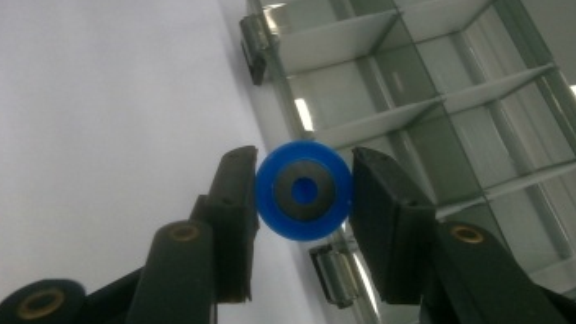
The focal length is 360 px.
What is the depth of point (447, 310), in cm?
6.4
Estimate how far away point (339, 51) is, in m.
0.191
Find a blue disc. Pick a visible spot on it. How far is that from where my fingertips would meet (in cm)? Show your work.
Where the fingertips would meet: pixel (298, 177), depth ≈ 11.2 cm
Blue disc: pixel (303, 174), depth ≈ 8.8 cm
Ahead = object depth - fingertip depth = 8.8 - 11.2 = -2.4 cm
Right of the fingertips ≈ -0.1 cm
Down from the fingertips ≈ -0.3 cm
Total distance = √(ahead² + right² + down²) = √((-2.4)² + (-0.1)² + (-0.3)²) = 2.4 cm
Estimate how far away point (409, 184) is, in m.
0.077
